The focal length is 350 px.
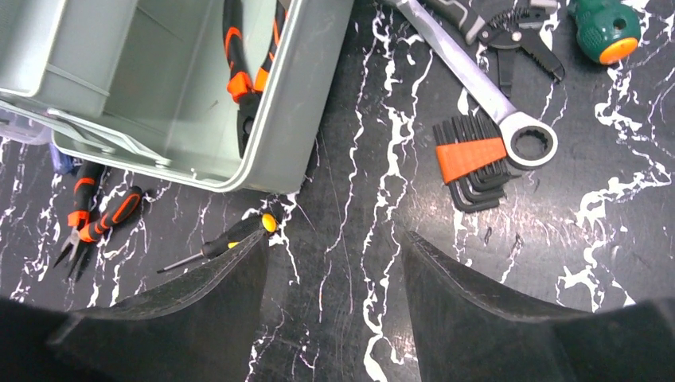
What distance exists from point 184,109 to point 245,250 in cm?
33.8

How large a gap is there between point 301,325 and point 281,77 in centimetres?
21.0

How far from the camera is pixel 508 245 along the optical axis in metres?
0.261

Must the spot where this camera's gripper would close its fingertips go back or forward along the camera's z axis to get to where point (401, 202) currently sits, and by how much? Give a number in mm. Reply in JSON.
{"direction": "forward", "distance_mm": 147}

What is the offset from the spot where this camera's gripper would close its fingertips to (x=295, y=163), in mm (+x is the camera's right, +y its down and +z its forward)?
(-34, -46, 147)

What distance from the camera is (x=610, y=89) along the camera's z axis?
0.255 m

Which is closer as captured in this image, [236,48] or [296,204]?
[296,204]

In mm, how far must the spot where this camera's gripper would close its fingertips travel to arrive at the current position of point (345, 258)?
160

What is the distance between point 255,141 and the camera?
0.226 metres

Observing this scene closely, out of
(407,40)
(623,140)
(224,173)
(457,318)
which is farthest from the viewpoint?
(224,173)

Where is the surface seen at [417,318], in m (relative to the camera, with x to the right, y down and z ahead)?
(0.028, 0.043, 0.120)

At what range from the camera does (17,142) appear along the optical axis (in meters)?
0.514

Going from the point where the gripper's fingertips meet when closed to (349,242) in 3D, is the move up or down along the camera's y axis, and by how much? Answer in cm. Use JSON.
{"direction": "down", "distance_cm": 2.3}

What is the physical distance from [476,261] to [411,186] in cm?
7.9

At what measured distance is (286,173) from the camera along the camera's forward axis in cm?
28.5

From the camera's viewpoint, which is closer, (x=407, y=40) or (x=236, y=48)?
(x=407, y=40)

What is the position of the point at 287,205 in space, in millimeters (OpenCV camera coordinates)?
(-49, 11, 334)

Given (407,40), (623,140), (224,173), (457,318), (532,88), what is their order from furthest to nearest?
1. (224,173)
2. (407,40)
3. (532,88)
4. (623,140)
5. (457,318)

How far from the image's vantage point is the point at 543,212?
25.7 centimetres

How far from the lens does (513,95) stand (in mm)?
279

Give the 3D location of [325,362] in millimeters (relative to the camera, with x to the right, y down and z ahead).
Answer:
(-11, 144, 295)

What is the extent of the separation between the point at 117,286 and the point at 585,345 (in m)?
0.460

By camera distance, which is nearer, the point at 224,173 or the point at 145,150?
the point at 145,150

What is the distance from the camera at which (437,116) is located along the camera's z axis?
0.978ft

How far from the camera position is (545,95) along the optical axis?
27.0 centimetres

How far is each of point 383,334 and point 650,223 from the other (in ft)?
0.677

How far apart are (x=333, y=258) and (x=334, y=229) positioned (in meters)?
0.026
